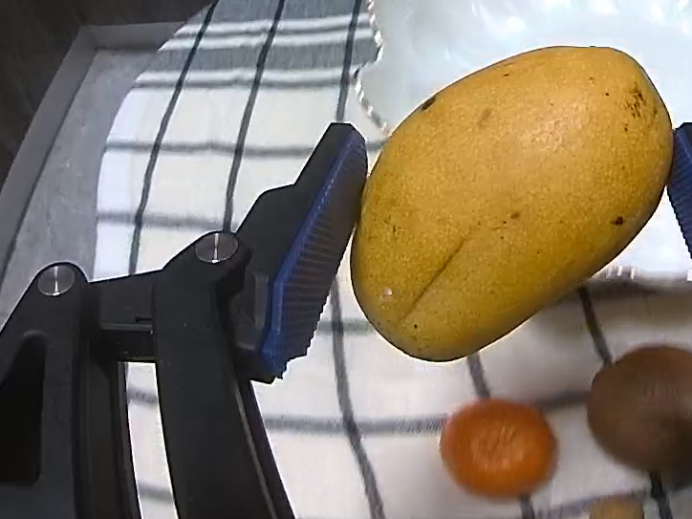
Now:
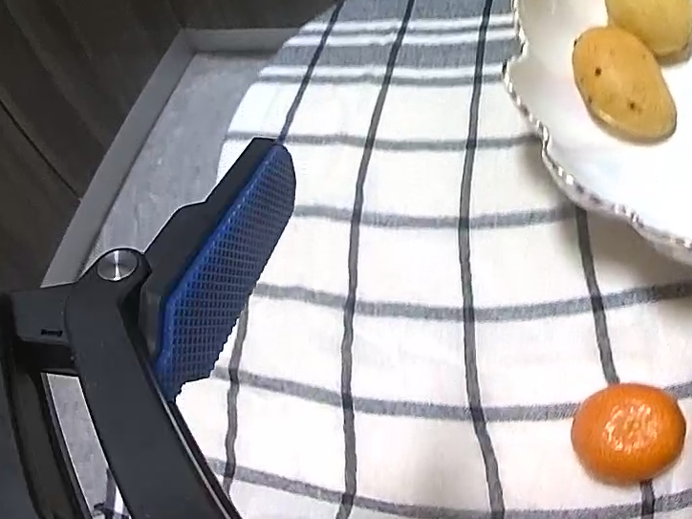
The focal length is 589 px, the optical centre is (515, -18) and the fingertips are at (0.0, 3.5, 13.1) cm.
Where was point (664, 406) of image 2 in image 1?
[530, 424]
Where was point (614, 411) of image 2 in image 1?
[478, 431]
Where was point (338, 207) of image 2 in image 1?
[209, 218]
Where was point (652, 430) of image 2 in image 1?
[518, 449]
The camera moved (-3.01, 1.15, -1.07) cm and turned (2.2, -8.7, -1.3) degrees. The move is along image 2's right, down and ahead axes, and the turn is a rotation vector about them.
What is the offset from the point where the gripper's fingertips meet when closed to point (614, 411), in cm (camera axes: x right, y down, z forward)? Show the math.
In image 1: (478, 431)
Lens distortion: too large to triangulate
Estimated depth: about 18.0 cm
Right of the camera: about 3.8 cm
Down from the camera: about 16.5 cm
Offset = (right, down, depth) - fingertips = (3.8, 16.5, 18.0) - (0.0, 3.5, 13.1) = (3.8, 13.0, 4.9) cm
Between the fingers? no
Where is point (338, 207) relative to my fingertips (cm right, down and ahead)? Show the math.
In image 1: (209, 218)
Lens distortion: too large to triangulate
Estimated depth: about 30.6 cm
Right of the camera: about -10.0 cm
Down from the camera: about 12.8 cm
Offset = (right, down, depth) - fingertips = (-10.0, 12.8, 30.6) - (0.0, 3.5, 13.1) = (-10.0, 9.3, 17.5) cm
Between the fingers? no
